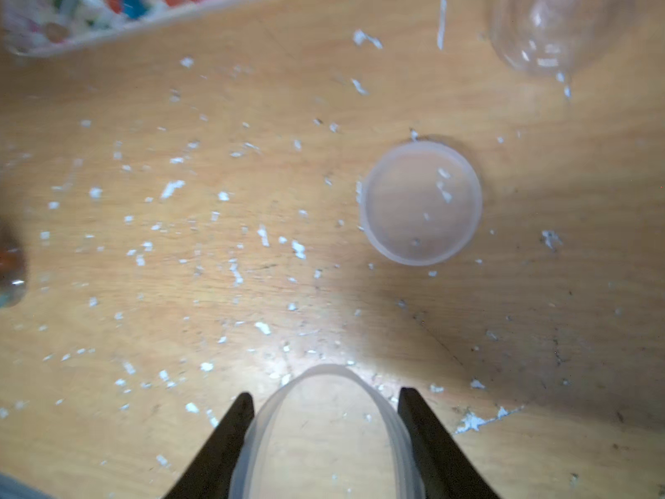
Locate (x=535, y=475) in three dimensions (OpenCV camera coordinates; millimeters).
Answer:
(91, 95, 130)

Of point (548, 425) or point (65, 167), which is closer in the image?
point (548, 425)

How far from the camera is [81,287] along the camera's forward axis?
0.691 feet

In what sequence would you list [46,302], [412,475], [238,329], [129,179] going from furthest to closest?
[46,302] > [129,179] > [238,329] > [412,475]

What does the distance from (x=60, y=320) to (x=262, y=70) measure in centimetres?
24.2

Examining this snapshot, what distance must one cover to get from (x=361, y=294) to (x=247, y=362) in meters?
0.082

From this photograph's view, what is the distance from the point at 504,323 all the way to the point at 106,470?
0.287 meters

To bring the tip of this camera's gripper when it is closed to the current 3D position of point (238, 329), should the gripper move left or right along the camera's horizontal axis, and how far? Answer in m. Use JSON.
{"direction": "left", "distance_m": 0.055}

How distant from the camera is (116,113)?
201 mm

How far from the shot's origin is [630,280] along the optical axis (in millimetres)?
121

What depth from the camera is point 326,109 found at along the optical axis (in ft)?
0.514

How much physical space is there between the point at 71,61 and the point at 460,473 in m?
0.339

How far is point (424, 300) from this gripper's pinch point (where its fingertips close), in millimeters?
73

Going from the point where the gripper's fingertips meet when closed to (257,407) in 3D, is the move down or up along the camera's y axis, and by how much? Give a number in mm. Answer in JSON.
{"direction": "down", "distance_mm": 40}

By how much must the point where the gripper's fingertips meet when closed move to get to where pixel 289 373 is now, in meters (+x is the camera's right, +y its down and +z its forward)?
(-0.021, 0.018, 0.067)

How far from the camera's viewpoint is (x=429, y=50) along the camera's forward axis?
142 millimetres

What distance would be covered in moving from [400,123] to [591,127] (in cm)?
8.0

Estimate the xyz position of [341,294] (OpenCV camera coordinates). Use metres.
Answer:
(0.005, 0.023, 0.154)

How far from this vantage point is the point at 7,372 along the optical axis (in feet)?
0.775

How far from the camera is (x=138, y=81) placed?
0.639ft

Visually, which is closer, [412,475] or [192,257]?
[412,475]

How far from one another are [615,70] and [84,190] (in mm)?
327

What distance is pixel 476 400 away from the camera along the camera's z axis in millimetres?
136

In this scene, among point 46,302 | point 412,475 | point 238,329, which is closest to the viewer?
point 412,475

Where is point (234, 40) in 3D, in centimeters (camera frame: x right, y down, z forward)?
(-6.3, -12.4, 17.3)

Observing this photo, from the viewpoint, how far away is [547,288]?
12.9cm

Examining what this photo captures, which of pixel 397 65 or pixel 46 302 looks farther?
pixel 46 302
